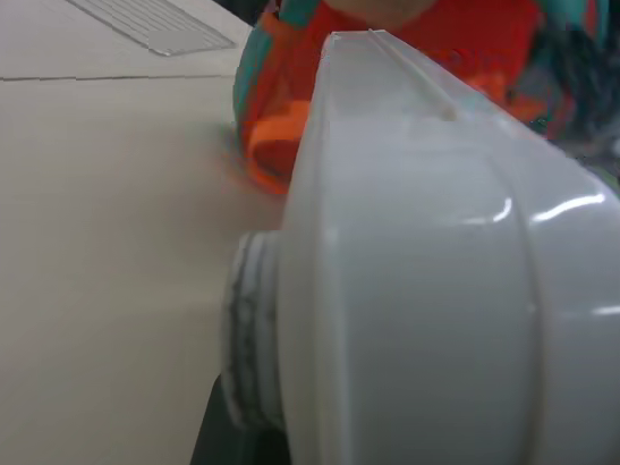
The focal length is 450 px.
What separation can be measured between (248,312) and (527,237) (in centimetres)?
3.3

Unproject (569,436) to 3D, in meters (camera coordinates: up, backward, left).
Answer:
(-0.022, -0.045, -0.028)

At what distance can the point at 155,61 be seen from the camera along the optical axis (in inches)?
15.78

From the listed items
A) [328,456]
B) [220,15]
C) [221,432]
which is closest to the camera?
[328,456]

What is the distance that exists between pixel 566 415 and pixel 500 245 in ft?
0.064

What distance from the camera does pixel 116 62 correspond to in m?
0.366

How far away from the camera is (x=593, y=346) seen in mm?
46

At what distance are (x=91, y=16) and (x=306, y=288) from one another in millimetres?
458

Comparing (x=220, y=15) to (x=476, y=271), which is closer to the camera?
(x=476, y=271)

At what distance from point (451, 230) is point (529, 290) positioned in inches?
0.42

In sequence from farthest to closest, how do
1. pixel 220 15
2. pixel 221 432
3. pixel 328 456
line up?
pixel 220 15
pixel 221 432
pixel 328 456

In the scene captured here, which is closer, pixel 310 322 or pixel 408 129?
pixel 310 322

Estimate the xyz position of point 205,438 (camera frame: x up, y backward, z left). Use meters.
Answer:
(-0.032, -0.068, 0.016)

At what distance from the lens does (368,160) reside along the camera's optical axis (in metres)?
0.062

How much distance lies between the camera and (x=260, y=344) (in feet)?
0.160

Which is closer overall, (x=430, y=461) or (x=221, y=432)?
(x=430, y=461)

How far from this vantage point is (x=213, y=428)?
6.8 centimetres

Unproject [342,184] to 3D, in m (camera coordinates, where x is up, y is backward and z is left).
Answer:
(0.006, -0.057, -0.004)

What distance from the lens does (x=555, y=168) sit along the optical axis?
5.9cm

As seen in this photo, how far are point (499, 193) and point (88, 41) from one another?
406 mm

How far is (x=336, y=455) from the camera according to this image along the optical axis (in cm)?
4.4

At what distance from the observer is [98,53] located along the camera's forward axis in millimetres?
364

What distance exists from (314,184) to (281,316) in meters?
0.018
